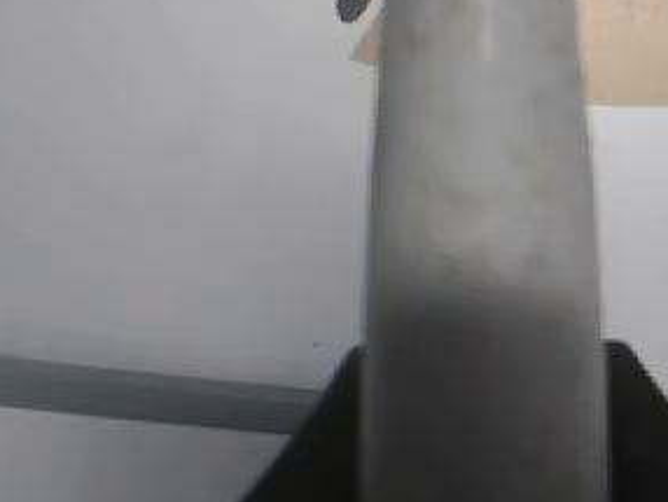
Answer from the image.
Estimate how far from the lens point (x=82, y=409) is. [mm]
208
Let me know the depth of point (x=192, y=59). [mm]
198
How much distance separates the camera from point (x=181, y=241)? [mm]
200
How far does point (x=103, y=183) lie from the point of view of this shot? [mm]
202
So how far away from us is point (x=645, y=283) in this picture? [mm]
188
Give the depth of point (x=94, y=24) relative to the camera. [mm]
200
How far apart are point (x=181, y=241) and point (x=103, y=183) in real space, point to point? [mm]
16
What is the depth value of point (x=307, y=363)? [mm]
198
